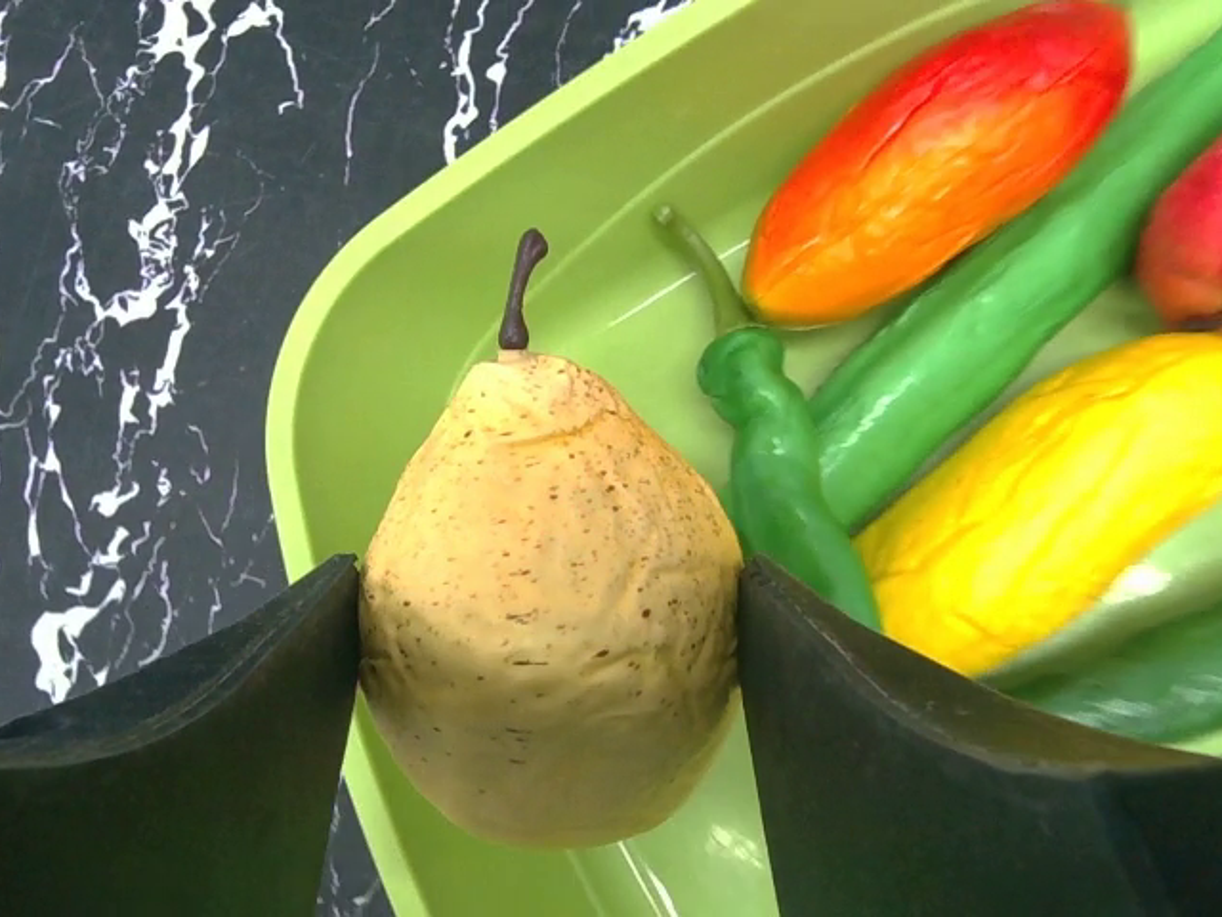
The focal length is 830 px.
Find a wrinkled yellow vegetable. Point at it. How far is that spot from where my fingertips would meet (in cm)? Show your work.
Where the fingertips would meet: pixel (550, 573), depth ≈ 14.9 cm
Wrinkled yellow vegetable: pixel (1146, 428), depth ≈ 18.8 cm
Forward = object depth - fingertip depth = 18.8 - 14.9 = 3.9 cm
Right of the fingertips ≈ 13.6 cm
Down from the fingertips ≈ -2.8 cm
Straight-line distance = √(forward² + right² + down²) = √(3.9² + 13.6² + (-2.8)²) = 14.4 cm
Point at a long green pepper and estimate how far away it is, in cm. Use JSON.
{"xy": [787, 526], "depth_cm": 20.5}
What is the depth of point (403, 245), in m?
0.21
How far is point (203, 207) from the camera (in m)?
0.32
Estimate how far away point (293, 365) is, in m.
0.21
